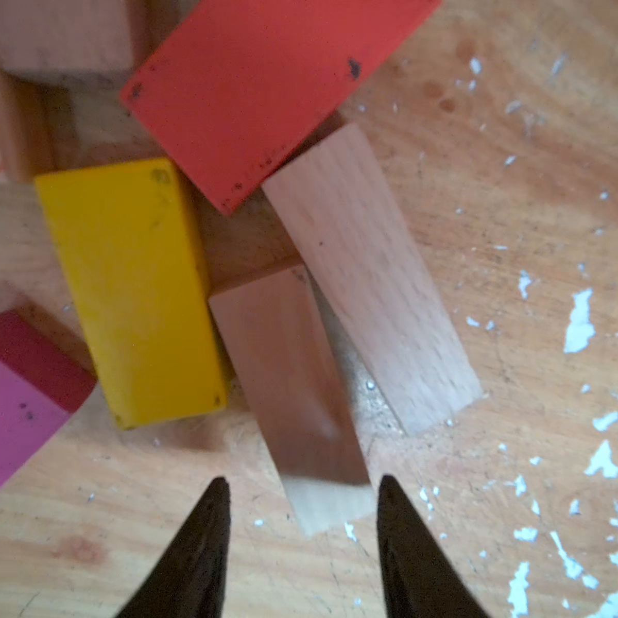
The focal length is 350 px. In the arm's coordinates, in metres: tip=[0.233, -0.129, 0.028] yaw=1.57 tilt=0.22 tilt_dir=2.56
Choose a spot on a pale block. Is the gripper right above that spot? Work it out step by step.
Pale block: pixel (285, 374)
Going straight down, the gripper lands at: (302, 485)
Gap right in the image ≈ -0.004 m
Gap up in the image ≈ 0.032 m
Image right, in the arm's axes = (cos(yaw), sin(yaw)) = (cos(1.57), sin(1.57)) = (0.001, 1.000)
Image up, in the arm's axes = (-sin(yaw), cos(yaw)) = (-1.000, 0.001)
Move = gap right × image right + gap up × image up = -0.004 × (0.001, 1.000) + 0.032 × (-1.000, 0.001) = (-0.032, -0.004) m
New position = tip + move = (0.233, -0.129) + (-0.032, -0.004) = (0.201, -0.133) m
Length of the move = √((-0.032)² + (-0.004)²) = 0.032 m
Lined up (within 0.02 m)? 0.032 ≥ 0.02, so no
